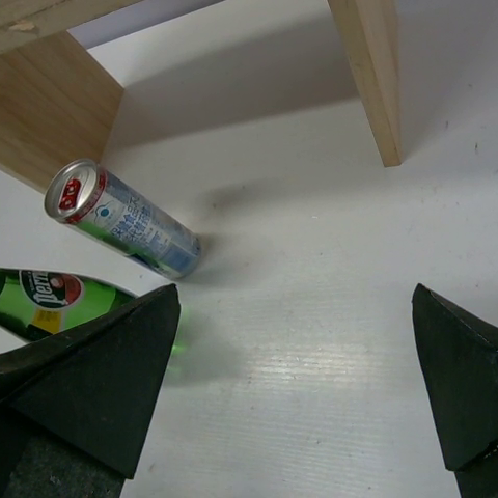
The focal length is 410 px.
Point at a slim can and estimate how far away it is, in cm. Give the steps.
Pixel: (123, 223)
Opposite edges: (52, 179), (200, 255)
Size in the image = sqrt((200 - 52)^2 + (255 - 179)^2) = 166 px
True size: about 13.9 cm
Depth = focal length * true size / size in the image = 410 * 13.9 / 166 = 34.3 cm
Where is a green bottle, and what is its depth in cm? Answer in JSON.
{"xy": [40, 299], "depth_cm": 27.5}
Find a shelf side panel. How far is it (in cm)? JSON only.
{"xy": [372, 73], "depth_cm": 27.3}
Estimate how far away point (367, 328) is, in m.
0.31
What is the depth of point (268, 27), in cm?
51.0
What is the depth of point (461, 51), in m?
0.39
